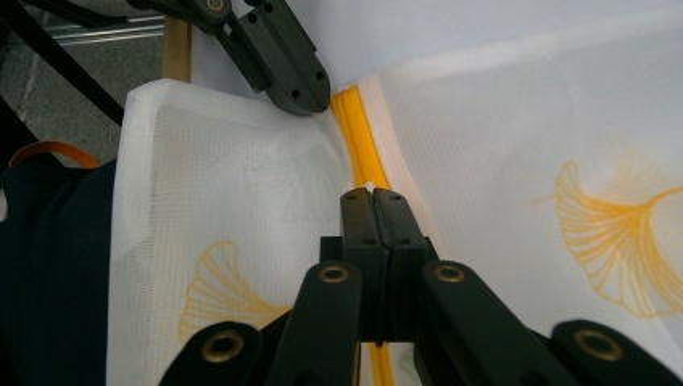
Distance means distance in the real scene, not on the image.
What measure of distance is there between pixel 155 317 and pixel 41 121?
121.6cm

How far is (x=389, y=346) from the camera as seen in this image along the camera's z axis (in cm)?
9.1

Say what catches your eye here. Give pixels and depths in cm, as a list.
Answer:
- dark sleeve [50,266]: 17.3 cm
- zipper [355,135]: 13.2 cm

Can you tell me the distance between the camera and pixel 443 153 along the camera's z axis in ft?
0.430

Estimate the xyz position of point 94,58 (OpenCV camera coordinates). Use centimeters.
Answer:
(-79.7, -44.0, 112.4)

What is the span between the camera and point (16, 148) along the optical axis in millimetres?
258

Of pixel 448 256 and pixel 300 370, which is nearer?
pixel 300 370

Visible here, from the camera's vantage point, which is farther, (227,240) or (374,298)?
(227,240)

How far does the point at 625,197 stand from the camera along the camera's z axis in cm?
12.3

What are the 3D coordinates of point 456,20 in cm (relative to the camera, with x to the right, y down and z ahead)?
(5.4, -8.1, 16.1)

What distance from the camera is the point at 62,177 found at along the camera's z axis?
20.8 cm

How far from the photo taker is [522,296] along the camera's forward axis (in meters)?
0.111

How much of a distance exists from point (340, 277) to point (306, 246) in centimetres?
3.9

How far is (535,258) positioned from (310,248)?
7.4cm

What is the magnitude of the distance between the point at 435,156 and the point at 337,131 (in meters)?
0.038

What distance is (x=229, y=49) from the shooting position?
11.6cm

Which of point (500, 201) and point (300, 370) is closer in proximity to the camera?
point (300, 370)

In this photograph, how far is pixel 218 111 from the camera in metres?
0.133
